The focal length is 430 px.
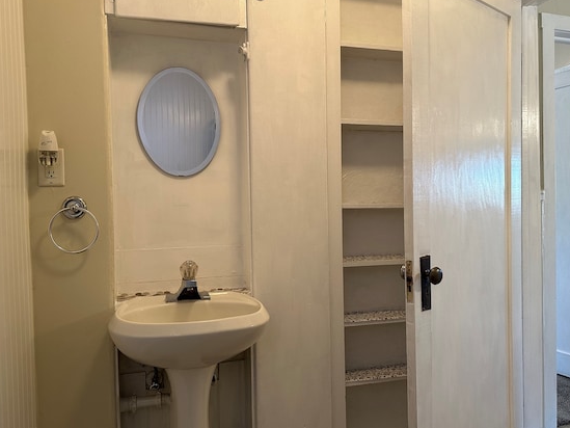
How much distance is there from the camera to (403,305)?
2.01 m

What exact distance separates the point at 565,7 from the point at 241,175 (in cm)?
208

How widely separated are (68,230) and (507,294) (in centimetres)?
165

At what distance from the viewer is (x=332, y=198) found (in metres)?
1.73

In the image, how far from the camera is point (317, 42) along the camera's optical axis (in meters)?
1.70

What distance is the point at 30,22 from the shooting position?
1441mm

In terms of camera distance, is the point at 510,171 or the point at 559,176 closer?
the point at 510,171

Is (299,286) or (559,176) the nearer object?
(299,286)

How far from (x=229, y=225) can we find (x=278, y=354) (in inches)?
21.9

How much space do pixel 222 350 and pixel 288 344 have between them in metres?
0.42

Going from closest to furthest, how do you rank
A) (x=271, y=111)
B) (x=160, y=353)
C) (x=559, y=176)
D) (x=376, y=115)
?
(x=160, y=353)
(x=271, y=111)
(x=376, y=115)
(x=559, y=176)

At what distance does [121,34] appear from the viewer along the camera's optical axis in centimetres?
169

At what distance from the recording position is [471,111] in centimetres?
154

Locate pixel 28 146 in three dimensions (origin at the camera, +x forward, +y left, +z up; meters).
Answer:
(1.44, 0.85, 0.22)

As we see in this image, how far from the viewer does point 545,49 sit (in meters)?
2.14

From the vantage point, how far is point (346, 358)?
1947 millimetres

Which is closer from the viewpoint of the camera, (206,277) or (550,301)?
(206,277)

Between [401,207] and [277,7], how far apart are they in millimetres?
965

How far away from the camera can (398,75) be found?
2008mm

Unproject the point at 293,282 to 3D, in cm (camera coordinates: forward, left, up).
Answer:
(168, -3, -26)

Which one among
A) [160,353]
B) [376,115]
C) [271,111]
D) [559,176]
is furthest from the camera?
[559,176]

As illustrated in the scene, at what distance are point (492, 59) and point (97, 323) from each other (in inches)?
68.2

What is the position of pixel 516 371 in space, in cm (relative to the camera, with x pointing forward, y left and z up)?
(171, -92, -63)
